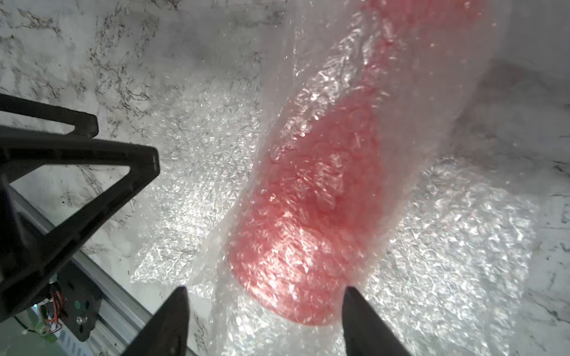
How long would a straight line from point [35, 45] to point [168, 262] be?
a: 34.4 centimeters
b: 61.2 centimeters

a

What depth does the camera see point [35, 45] at?
a: 54.5 centimeters
b: 86.1 centimeters
c: 34.5 centimeters

c

Need to know if point [89, 89] is further from the camera than point [524, 304].
a: Yes
b: No

a

Determine the distance from point [89, 89] to point [524, 304].
a: 91.3 centimeters
b: 63.8 centimeters
c: 44.5 centimeters
d: 31.1 centimeters

c

Tell me how far into the scene point [463, 218] sits, measured from the camera.
a: 33.1 centimeters
b: 19.7 centimeters

b

Depth reading at point [495, 56]?
a: 17.8 centimeters
b: 8.7 centimeters

a

Depth check: which is nearer the camera, point [72, 284] or point [168, 262]?
a: point [168, 262]
b: point [72, 284]

a

